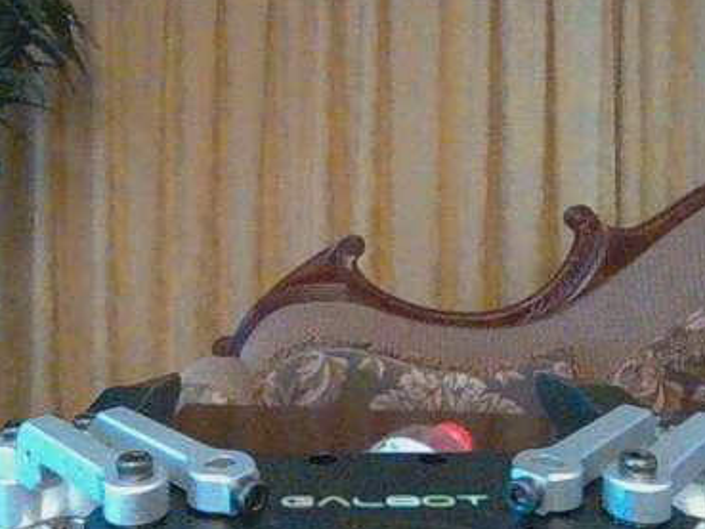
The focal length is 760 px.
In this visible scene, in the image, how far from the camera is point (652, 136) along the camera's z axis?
2357 mm

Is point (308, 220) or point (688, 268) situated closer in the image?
point (688, 268)

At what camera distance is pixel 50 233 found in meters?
2.433

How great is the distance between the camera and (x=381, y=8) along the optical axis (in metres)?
2.328

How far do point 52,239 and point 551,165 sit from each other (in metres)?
1.619

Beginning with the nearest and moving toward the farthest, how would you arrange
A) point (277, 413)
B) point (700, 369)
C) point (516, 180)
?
point (277, 413)
point (700, 369)
point (516, 180)

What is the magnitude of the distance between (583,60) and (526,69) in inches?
6.75

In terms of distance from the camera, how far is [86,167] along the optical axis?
241.7cm

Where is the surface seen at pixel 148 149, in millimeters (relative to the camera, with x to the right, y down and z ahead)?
(-669, -376, 2416)

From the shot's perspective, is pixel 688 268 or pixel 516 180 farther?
pixel 516 180

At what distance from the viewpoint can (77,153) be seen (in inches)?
95.08

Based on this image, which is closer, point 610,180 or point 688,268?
point 688,268

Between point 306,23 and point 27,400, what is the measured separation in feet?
5.029

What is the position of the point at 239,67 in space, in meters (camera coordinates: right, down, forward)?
(-0.364, -0.635, 2.376)

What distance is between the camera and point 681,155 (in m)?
2.379

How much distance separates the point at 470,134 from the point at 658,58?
24.60 inches

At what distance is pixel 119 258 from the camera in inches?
96.62

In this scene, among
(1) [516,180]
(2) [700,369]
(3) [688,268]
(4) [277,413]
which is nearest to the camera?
(4) [277,413]

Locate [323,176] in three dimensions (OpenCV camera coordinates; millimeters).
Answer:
(-92, -280, 2369)

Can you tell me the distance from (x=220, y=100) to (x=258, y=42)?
221 mm

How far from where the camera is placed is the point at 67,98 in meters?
2.400

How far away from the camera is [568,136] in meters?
2.307

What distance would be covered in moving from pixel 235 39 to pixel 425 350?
48.26 inches
